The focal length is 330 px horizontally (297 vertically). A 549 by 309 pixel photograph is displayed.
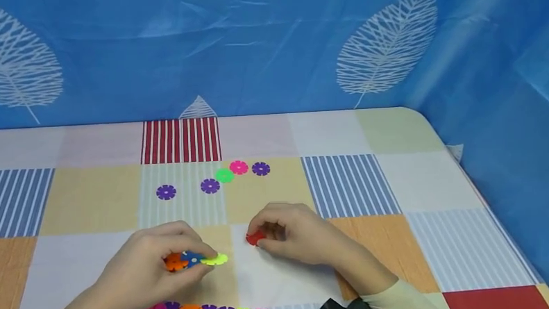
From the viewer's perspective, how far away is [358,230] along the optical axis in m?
0.54

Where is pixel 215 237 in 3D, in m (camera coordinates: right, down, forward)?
(-0.089, 0.141, 0.482)

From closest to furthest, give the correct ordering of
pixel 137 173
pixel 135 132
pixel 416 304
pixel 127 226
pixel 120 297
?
pixel 120 297, pixel 416 304, pixel 127 226, pixel 137 173, pixel 135 132

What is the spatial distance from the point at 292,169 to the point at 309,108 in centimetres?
17.4

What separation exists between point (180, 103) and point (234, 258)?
0.33 m

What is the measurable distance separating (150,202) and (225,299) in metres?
0.21

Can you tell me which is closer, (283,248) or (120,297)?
(120,297)

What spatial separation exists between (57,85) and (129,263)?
0.39 metres

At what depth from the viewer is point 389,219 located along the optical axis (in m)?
0.56

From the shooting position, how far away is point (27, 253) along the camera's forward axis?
40.8 cm

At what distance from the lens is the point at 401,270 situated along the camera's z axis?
1.636 feet

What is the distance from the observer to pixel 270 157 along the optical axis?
606 mm

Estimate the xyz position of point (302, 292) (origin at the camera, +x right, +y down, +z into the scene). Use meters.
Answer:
(0.040, 0.216, 0.450)

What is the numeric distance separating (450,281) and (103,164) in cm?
58.6

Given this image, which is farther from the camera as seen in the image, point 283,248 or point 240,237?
point 240,237

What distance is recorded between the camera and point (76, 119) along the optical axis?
57.0 centimetres

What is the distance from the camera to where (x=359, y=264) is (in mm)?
411

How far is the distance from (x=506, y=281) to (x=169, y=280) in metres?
0.49

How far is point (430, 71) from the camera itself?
0.71m

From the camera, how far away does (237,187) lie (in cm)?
55.4

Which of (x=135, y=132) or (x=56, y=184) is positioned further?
(x=135, y=132)

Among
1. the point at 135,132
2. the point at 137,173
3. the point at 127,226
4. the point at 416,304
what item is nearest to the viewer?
the point at 416,304

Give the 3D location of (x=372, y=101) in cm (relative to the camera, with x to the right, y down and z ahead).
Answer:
(19.7, -11.9, 73.4)
